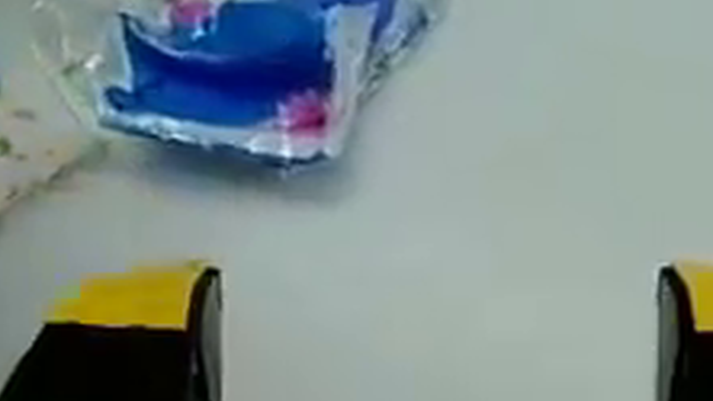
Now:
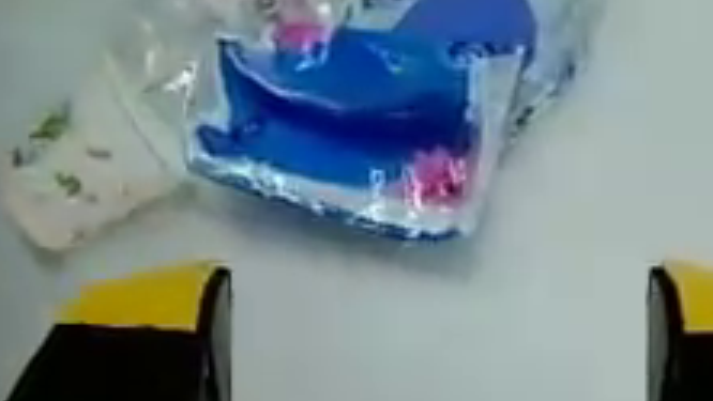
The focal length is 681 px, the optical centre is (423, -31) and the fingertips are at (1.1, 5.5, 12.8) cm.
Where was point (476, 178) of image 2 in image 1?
[336, 108]
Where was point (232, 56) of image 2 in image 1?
[133, 27]
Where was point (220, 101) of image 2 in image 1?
[124, 66]
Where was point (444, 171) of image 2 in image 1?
[312, 108]
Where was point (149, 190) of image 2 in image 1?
[70, 150]
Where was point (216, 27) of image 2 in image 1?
[120, 7]
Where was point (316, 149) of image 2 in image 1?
[206, 98]
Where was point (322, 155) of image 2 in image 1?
[211, 103]
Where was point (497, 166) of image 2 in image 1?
[359, 103]
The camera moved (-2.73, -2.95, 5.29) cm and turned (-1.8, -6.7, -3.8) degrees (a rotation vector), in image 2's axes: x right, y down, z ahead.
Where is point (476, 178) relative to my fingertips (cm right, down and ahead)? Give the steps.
In image 1: (336, 108)
Lens distortion: small
Without the rotation = (336, 108) rotated by (1.8, 6.7, 3.8) degrees = (408, 81)
Parallax in y = 81 − 178 = -97 px
Pixels from centre = 81 − (-31) = 112 px
Depth = (focal length × move down − pixels from centre × move ahead) ÷ parallax = (681 × (-2.95) − 112 × 5.29) ÷ (-97) = (-2008.95 − 592.48) ÷ (-97) = -2601.43 ÷ (-97) = 26.8 cm
Right of the camera ≈ 2.2 cm
Down from the camera ≈ 8.5 cm
Offset = (right, down, depth) − fingertips = (2.2, 8.5, 26.8) − (1.1, 5.5, 12.8) = (1.1, 3.0, 14.0) cm
Is that point where the fingertips would close? no
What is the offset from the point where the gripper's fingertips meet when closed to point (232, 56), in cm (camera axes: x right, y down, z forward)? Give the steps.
In image 1: (133, 27)
Lens distortion: noticeable, but triangulation still works here
Without the rotation = (133, 27) rotated by (1.8, 6.7, 3.8) degrees = (221, -12)
Parallax in y = -12 − 56 = -68 px
Pixels from centre = -12 − (-31) = 19 px
Depth = (focal length × move down − pixels from centre × move ahead) ÷ parallax = (681 × (-2.95) − 19 × 5.29) ÷ (-68) = (-2008.95 − 100.51) ÷ (-68) = -2109.46 ÷ (-68) = 31.0 cm
Right of the camera ≈ -9.0 cm
Down from the camera ≈ 4.1 cm
Offset = (right, down, depth) − fingertips = (-9.0, 4.1, 31.0) − (1.1, 5.5, 12.8) = (-10.1, -1.4, 18.2) cm
Is that point where the fingertips would close? no
